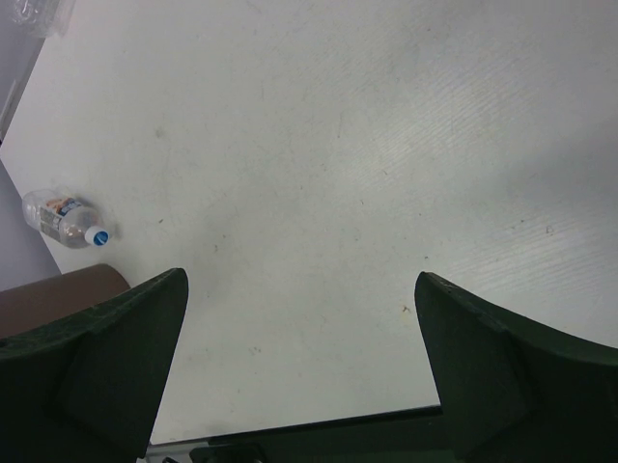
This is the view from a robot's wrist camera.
Operator: How far away from the viewer does pixel column 247, row 40 sit? Tell me briefly.
Robot: Maybe 39.8 centimetres.
Operator: From the camera's viewpoint, is pixel column 160, row 437 closer in than pixel column 75, row 224? Write 1 for yes and 0 for no.
Robot: 0
Operator: Of pixel column 176, row 312 and pixel column 293, row 231, which lies nearer to the camera? Tell me briefly.
Robot: The closer one is pixel column 176, row 312.
Operator: What depth does the camera see pixel column 157, row 404 at? Tell me briefly.
Robot: It's 12.1 centimetres away.
Operator: does pixel column 313, row 254 exceed 30 centimetres in distance from the camera
Write 1 for yes and 0 for no.
Robot: 1
Operator: How far is it from pixel column 247, row 40 over to pixel column 293, row 231? Tell me briefly.
Robot: I get 20.9 centimetres.
